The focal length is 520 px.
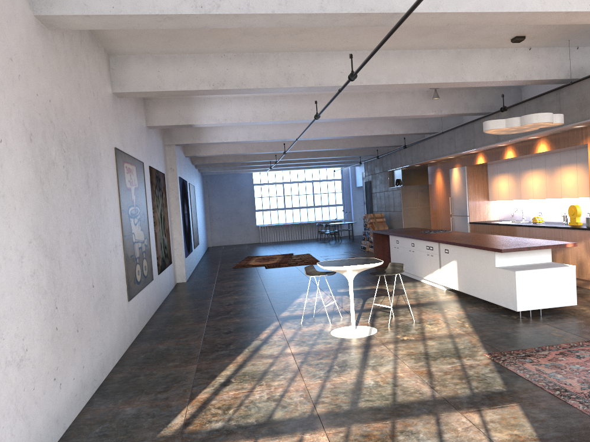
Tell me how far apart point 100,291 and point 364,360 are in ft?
9.88

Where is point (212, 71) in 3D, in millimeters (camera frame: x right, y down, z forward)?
(-1167, -2112, 7488)

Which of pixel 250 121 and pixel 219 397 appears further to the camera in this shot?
pixel 250 121

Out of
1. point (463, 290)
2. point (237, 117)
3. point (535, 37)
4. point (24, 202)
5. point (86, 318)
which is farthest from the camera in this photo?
point (237, 117)

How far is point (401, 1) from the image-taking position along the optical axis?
484 centimetres

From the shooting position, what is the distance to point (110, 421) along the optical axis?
452cm

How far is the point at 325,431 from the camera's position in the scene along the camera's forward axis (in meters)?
3.95

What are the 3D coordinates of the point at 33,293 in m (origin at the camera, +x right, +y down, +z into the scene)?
(-1.94, 0.54, 3.96)

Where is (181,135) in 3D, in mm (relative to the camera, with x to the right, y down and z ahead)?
(-2819, -2113, 13130)

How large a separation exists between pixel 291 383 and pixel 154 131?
7.77 meters

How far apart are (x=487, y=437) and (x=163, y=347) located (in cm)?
452

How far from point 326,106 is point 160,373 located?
15.8 ft

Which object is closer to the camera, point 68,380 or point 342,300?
point 68,380

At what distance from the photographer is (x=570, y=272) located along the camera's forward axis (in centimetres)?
698

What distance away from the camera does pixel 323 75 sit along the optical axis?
768 cm

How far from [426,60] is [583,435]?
586cm

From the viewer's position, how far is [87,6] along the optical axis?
4518mm

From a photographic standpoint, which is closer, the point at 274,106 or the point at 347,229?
the point at 274,106

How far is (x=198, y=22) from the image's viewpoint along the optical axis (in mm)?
4821

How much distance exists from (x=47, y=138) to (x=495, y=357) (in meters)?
4.81

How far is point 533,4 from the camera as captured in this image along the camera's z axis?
4.99 meters

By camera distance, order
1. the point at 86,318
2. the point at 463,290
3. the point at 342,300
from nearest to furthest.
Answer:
the point at 86,318
the point at 463,290
the point at 342,300

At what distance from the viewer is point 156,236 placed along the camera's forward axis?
10365mm
